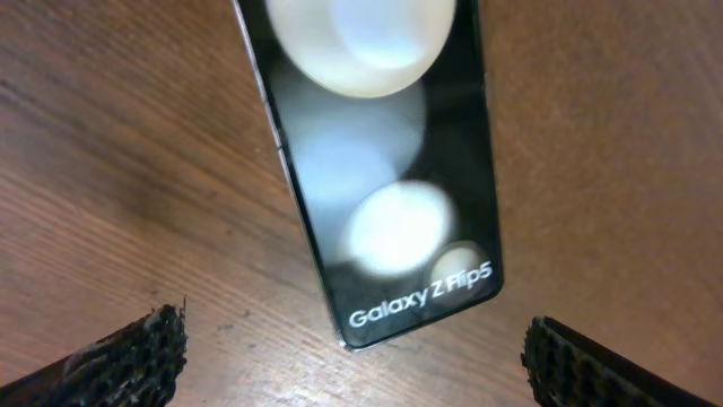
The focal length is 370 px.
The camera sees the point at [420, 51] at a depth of 0.12m.
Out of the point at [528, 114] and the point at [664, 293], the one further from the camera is the point at [664, 293].
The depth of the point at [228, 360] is 0.13m.
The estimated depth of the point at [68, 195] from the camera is 0.11m.
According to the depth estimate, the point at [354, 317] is 0.14m from the camera.
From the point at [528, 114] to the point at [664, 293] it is 0.14m.
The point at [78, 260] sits 0.11m from the camera.
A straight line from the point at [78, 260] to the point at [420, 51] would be 0.13m long.
